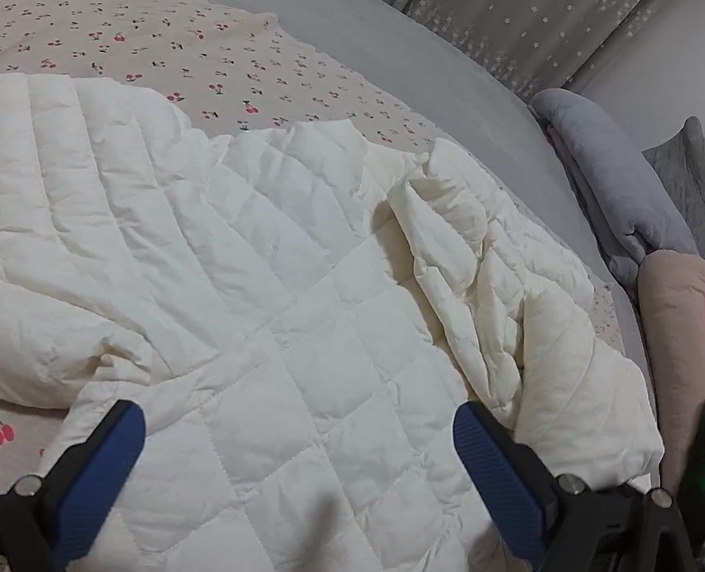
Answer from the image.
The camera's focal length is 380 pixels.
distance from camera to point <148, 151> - 0.180 m.
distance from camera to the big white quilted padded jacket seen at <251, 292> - 0.188 m.
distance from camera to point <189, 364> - 0.148 m.
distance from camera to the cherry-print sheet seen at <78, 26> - 0.241 m.
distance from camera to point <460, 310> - 0.253 m.
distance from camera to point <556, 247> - 0.358 m.
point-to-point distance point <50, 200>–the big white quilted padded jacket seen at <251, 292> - 0.116 m.
